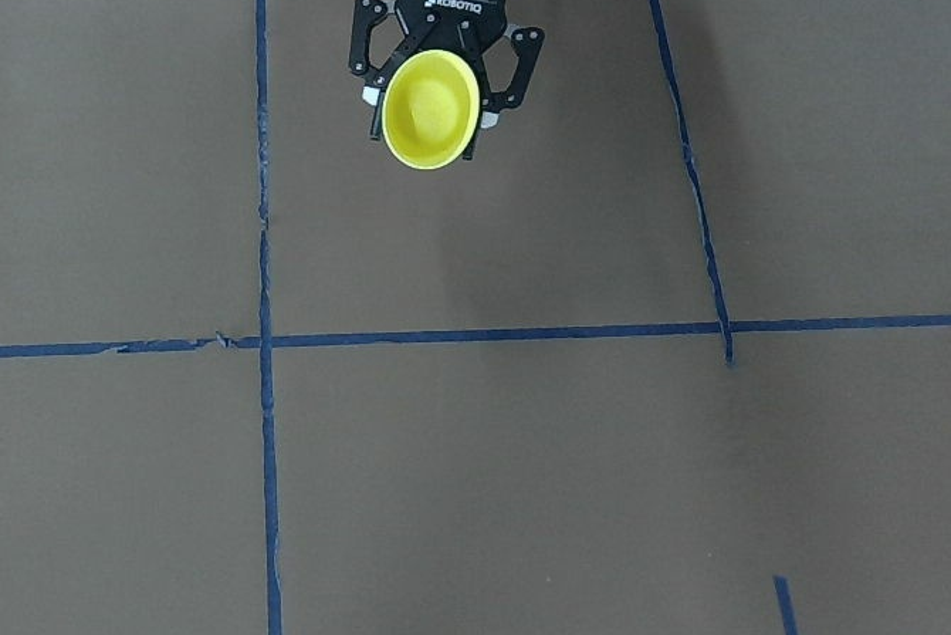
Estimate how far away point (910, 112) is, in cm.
96.2
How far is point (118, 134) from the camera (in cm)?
91.3
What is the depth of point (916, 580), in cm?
77.8
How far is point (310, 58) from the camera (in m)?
0.95
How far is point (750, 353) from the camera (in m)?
0.85
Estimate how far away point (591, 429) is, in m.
0.81
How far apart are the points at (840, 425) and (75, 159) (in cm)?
70.4
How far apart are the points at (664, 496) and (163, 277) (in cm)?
45.6
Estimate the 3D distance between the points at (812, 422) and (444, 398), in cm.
31.0
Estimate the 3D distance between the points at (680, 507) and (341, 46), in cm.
51.5
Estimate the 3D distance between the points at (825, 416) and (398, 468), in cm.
36.6
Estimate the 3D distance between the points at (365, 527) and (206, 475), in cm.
13.4
